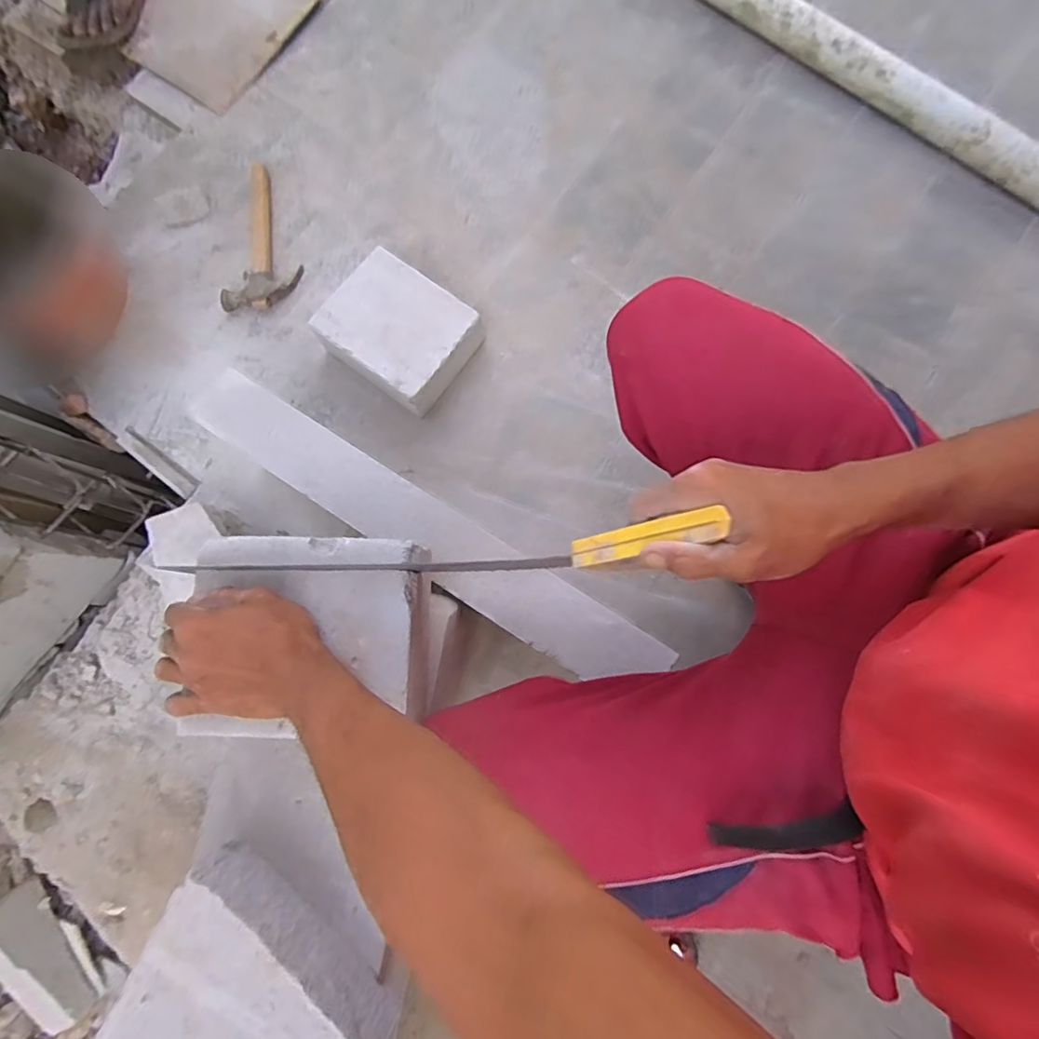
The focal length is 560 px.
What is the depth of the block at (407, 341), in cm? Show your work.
Opposite edges: (340, 284), (458, 373)
Physical span ≈ 21.8 cm
Span in the image = √((458 - 340)² + (373 - 284)²) = 148 px
Distance from the camera = focal length × physical span / span in the image = 560 × 21.8 / 148 = 82.5 cm
